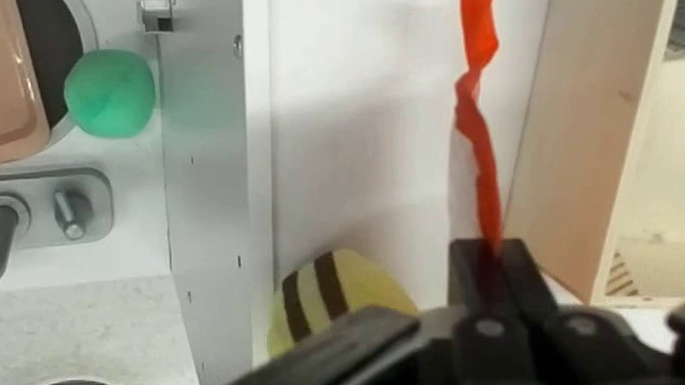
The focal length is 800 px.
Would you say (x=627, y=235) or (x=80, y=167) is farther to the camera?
(x=80, y=167)

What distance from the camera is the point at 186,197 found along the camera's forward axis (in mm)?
488

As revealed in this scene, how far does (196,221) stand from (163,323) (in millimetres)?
766

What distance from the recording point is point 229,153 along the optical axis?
306mm

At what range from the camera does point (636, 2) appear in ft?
0.79

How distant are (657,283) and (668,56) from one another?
88mm

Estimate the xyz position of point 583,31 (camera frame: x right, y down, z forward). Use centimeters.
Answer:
(8.0, -5.3, 26.6)

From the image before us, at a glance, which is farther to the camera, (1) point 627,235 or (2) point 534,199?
(1) point 627,235

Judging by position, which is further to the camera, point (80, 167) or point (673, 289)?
point (80, 167)

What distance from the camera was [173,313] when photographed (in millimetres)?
1159

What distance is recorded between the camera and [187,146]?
1.523ft

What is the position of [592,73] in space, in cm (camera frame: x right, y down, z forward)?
(8.1, -3.8, 25.9)

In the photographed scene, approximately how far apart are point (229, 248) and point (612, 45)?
16.6cm

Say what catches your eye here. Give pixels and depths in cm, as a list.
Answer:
- light tan wooden box (591,104): 25.9 cm

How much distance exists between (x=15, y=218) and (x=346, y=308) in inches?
16.95

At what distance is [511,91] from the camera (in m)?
0.29

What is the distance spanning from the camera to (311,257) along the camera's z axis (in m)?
0.29

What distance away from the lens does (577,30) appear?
0.27 meters
